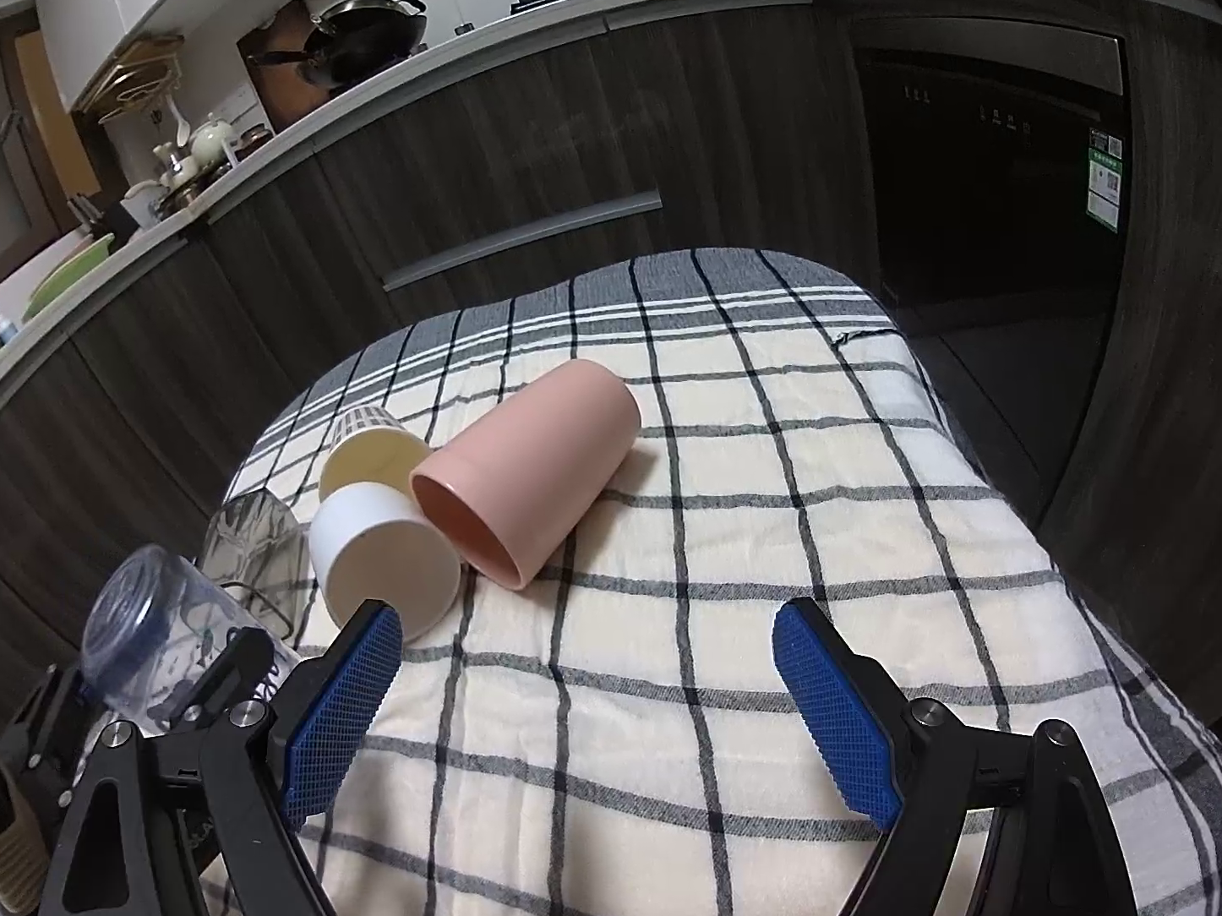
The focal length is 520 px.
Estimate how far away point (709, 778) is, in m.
0.16
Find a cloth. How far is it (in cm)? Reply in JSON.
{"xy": [590, 781], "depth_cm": 16.7}
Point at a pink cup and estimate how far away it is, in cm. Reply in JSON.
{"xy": [515, 479], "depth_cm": 21.4}
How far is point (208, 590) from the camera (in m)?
0.14
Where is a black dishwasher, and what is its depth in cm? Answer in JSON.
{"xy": [1003, 223], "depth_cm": 40.4}
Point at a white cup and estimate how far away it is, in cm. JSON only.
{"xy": [374, 547], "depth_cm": 21.2}
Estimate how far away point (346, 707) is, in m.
0.08
